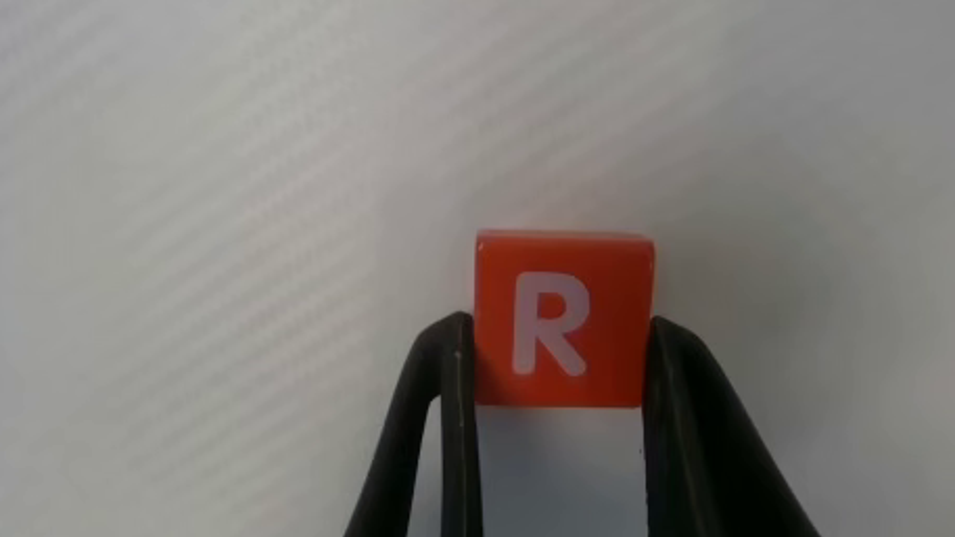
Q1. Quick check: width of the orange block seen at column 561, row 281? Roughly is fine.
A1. 3 centimeters

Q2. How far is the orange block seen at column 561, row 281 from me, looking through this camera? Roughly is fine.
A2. 11 centimeters

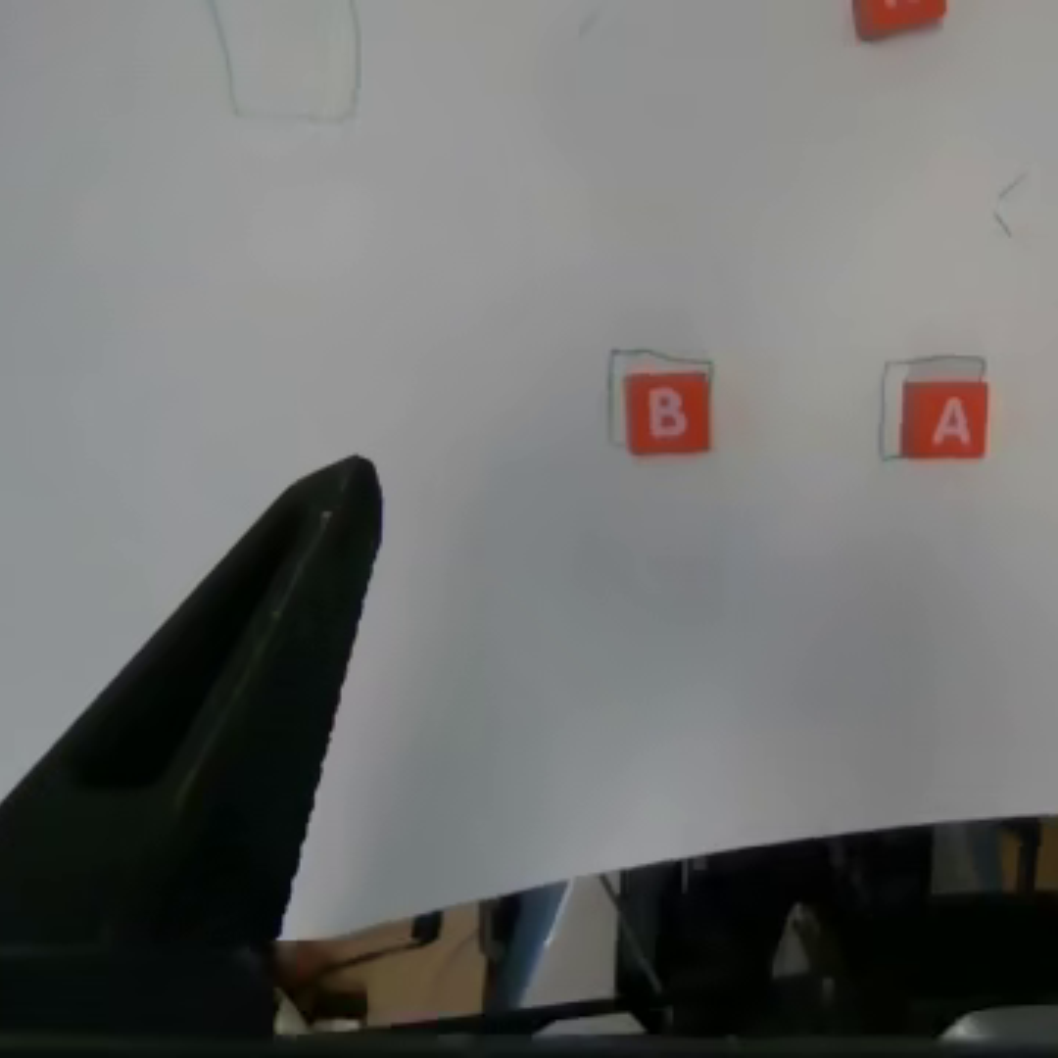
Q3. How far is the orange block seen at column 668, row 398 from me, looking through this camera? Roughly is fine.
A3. 35 centimeters

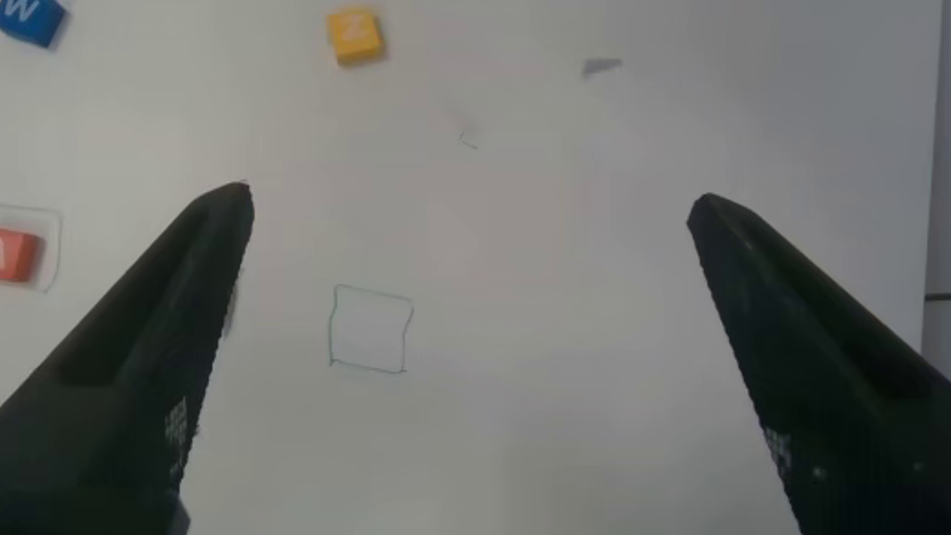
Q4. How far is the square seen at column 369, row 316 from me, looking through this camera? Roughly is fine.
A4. 37 centimeters

